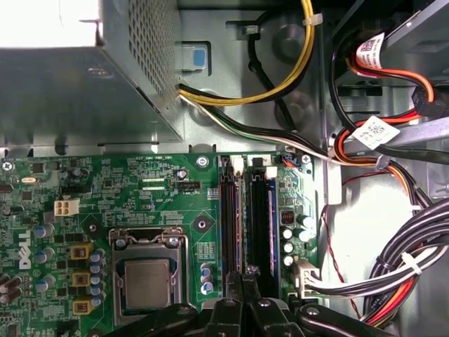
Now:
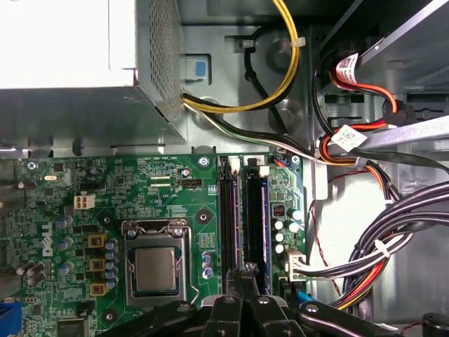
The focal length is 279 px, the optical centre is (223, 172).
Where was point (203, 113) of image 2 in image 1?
[201, 106]
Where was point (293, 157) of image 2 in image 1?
[303, 157]
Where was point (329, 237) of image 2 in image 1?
[344, 247]
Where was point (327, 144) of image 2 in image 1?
[344, 142]
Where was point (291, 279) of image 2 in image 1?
[302, 296]
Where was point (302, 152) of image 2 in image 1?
[314, 151]
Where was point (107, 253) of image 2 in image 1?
[93, 265]
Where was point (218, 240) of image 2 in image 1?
[219, 250]
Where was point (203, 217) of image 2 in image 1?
[202, 225]
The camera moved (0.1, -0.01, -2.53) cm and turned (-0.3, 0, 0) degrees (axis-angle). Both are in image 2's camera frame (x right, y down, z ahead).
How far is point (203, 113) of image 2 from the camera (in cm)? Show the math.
In image 1: (201, 106)
Lens distortion: small
Corrected for the turn = (201, 106) rotated by (0.3, 0, 0) degrees = (201, 104)
Parallax in y = 104 - 113 = -9 px, too small to triangulate
Estimated depth ≈ 20.8 cm
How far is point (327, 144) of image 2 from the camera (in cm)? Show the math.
In image 1: (344, 142)
Lens distortion: small
Corrected for the turn = (344, 142) rotated by (0.3, 0, 0) degrees = (344, 141)
Parallax in x = 344 - 327 = 17 px
Pixels from centre = 344 - 223 = 121 px
Depth = (focal length · move right - pixels from centre · move ahead) / parallax = (279 · 0.1 - 121 · (-2.53)) / 17 = (27.9 - (-306.13)) / 17 = 334.03 / 17 = 19.6 cm
